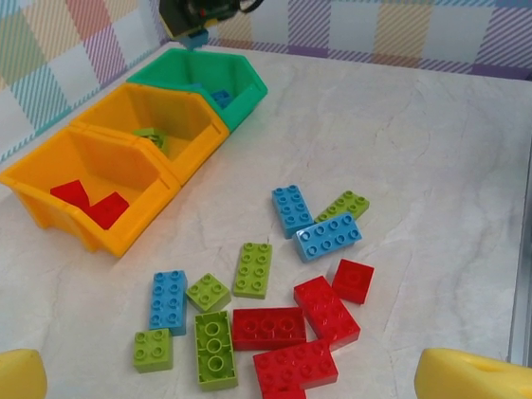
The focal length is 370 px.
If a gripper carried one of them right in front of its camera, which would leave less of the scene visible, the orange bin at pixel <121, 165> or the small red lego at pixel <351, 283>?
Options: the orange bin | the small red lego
the orange bin
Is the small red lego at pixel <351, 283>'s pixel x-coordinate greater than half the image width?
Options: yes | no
yes
